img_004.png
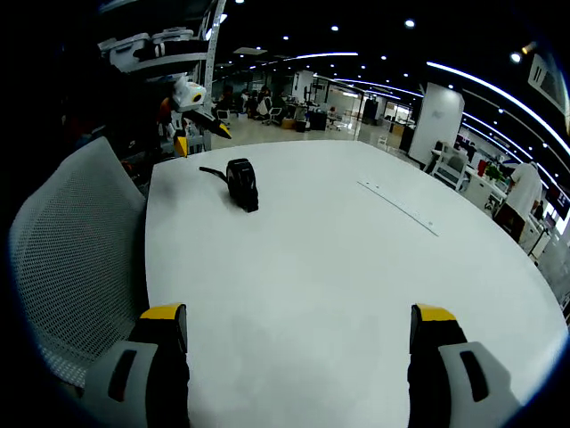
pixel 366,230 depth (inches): 14.7
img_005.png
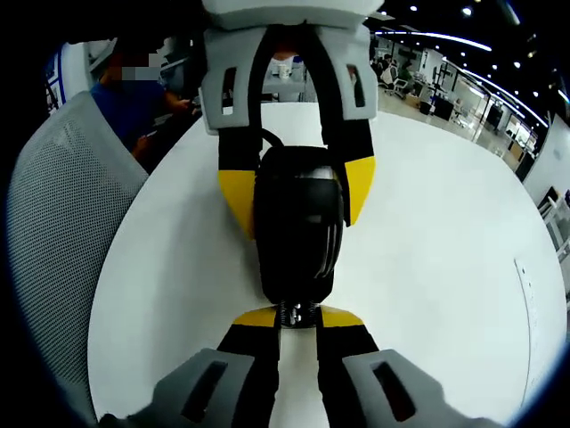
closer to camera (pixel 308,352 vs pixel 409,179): pixel 308,352
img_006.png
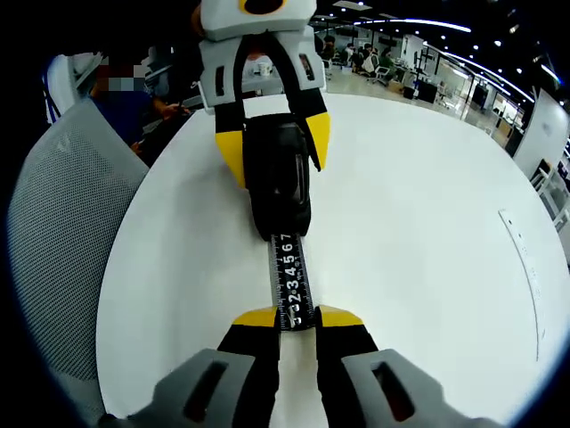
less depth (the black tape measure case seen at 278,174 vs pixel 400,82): black tape measure case seen at 278,174
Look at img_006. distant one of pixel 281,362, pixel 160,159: pixel 160,159
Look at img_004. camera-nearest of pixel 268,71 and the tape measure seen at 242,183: tape measure seen at 242,183
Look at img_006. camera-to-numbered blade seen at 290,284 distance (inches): 4.8
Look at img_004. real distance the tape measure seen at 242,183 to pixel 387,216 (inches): 13.6
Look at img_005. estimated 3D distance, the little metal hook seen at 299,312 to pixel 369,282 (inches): 2.5
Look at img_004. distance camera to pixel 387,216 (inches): 16.9
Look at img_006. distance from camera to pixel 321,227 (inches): 6.6
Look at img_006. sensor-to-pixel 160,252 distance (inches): 6.0
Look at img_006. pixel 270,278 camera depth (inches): 5.5
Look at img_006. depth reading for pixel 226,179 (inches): 8.4
